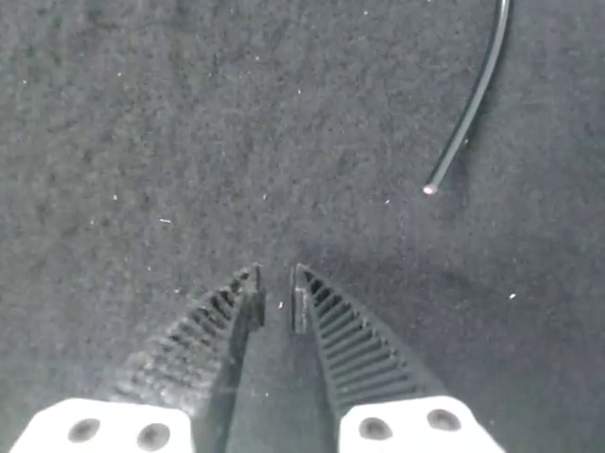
Say the depth of point 310,137.
13.4 cm
Give the depth of point 138,176 relative to the camera.
13.9 cm
what is distance between point 596,343 and point 243,244
10.7 cm
How much distance separates the camera from point 596,343?
12.4 cm
What's the range from the camera to point 492,225?
12.8 cm
